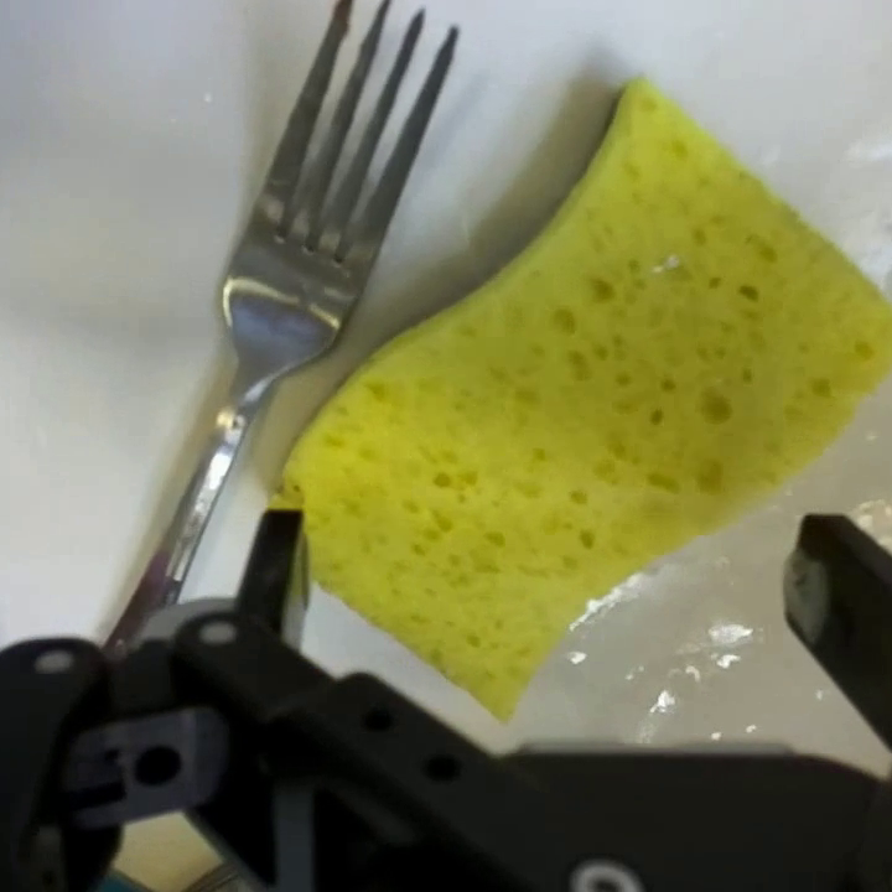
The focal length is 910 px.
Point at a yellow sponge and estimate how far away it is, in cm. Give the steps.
Position in the image: (568, 425)
Edge pixels: (383, 629), (785, 206)
Size in pixels = √((785 - 383)² + (629 - 206)²) = 584 px
Actual size ≈ 11.3 cm
Distance from the camera = focal length × actual size / size in pixels = 910 × 11.3 / 584 = 17.6 cm
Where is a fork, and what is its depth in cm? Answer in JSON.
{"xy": [309, 245], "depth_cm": 18.5}
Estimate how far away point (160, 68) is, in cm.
17.7
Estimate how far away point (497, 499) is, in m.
0.181
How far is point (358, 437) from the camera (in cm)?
18.0
